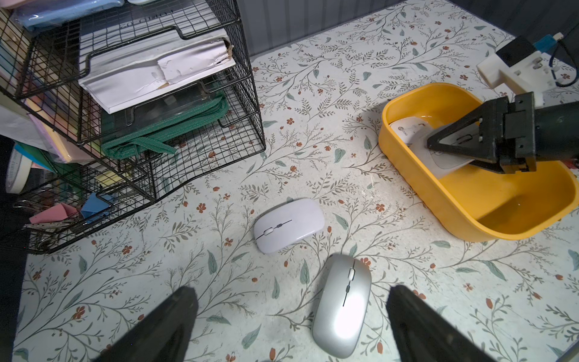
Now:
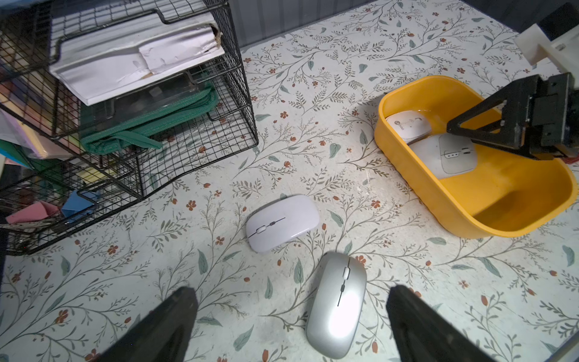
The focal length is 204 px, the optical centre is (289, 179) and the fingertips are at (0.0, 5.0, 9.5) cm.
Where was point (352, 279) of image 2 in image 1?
[357, 280]
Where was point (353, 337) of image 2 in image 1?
[358, 337]
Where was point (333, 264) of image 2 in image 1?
[339, 265]
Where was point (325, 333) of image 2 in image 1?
[330, 332]
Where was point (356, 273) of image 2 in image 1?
[361, 275]
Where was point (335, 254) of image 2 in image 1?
[340, 256]
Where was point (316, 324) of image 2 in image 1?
[321, 323]
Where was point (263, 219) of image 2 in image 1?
[270, 221]
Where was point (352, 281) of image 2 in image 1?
[357, 282]
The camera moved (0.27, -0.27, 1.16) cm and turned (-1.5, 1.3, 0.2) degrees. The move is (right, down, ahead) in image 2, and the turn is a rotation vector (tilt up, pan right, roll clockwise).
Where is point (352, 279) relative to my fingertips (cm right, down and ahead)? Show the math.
In image 1: (357, 280)
Lens distortion: small
Corrected for the turn = (357, 280) rotated by (1.5, -1.3, -0.2) degrees = (351, 273)
Disparity in y = 273 - 279 = -6 px, too small to triangulate
Depth by eye: about 25.9 cm
Right of the camera: about 8.1 cm
Down from the camera: about 11.9 cm
Offset = (right, down, depth) - fingertips = (8.1, 11.9, 25.9) - (0.0, 5.0, 9.5) = (8.1, 6.9, 16.4) cm
Between the fingers? no
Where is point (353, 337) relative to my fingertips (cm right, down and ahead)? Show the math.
In image 1: (358, 337)
Lens distortion: small
Corrected for the turn = (358, 337) rotated by (1.5, -1.3, -0.2) degrees = (352, 327)
Disparity in y = 327 - 337 = -10 px
Pixels from centre = 327 - 179 = 148 px
Depth = (focal length * move down - pixels from centre * move ahead) / disparity = (204 * (-0.27) - 148 * 1.16) / (-10) = (-55.08 - 171.68) / (-10) = -226.76 / (-10) = 22.7 cm
Right of the camera: about 7.1 cm
Down from the camera: about 16.5 cm
Offset = (right, down, depth) - fingertips = (7.1, 16.5, 22.7) - (0.0, 5.0, 9.5) = (7.1, 11.5, 13.2) cm
Between the fingers? no
